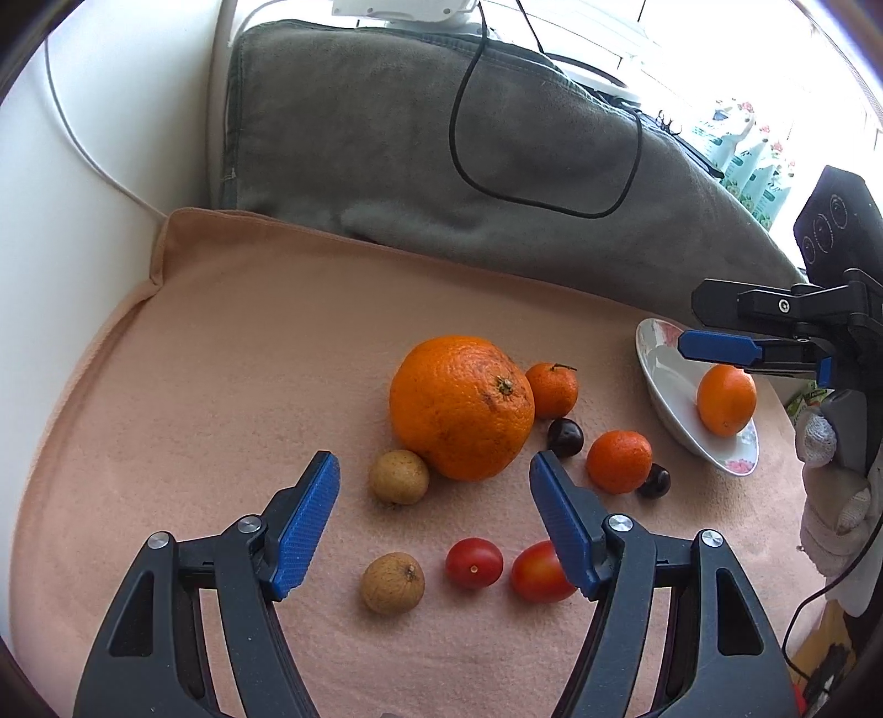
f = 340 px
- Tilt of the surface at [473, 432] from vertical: 40°
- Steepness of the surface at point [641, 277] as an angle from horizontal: 84°
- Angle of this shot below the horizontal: 45°
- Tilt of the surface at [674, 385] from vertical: 85°
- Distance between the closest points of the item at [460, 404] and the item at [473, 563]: 2.8 centimeters
